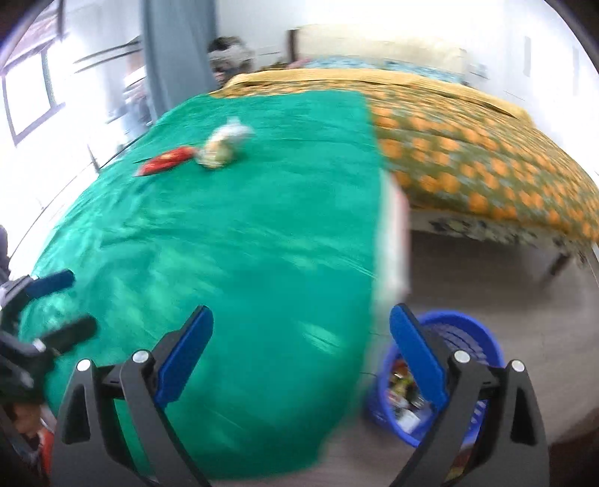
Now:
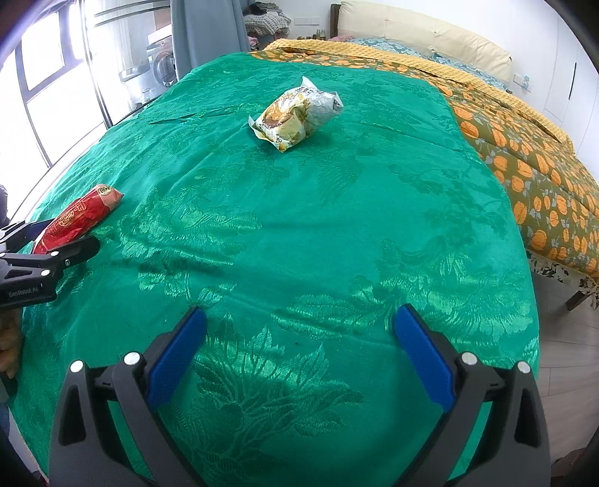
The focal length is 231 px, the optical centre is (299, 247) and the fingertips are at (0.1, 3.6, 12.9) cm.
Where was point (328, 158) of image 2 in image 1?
[245, 170]
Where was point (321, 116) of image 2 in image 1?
[238, 142]
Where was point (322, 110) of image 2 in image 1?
[239, 138]
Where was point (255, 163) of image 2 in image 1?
[200, 179]
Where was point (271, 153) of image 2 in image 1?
[210, 172]
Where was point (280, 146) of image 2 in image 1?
[216, 166]
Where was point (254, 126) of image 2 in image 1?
[202, 157]
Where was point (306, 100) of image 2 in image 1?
[227, 134]
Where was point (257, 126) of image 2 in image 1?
[201, 156]
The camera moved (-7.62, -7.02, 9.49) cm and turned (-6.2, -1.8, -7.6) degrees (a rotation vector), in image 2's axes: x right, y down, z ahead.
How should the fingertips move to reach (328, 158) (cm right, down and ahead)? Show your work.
Match in image 1: (245, 170)
Lens distortion: too large to triangulate
Depth ≈ 19.4 cm
Right of the camera ≈ 2.6 cm
Down from the camera ≈ -7.9 cm
From the fingertips = (right, down, depth) - fingertips = (2.6, -7.9, 19.4) - (0.1, 3.6, 12.9) = (2.5, -11.5, 6.5) cm
If I closed now, would that point be between the fingertips? no
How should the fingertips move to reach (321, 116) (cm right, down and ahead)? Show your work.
Match in image 1: (238, 142)
Lens distortion: too large to triangulate
Depth ≈ 19.1 cm
Right of the camera ≈ 2.0 cm
Down from the camera ≈ -12.3 cm
From the fingertips = (right, down, depth) - fingertips = (2.0, -12.3, 19.1) - (0.1, 3.6, 12.9) = (1.9, -15.9, 6.2) cm
If I closed now, would that point be between the fingertips? no
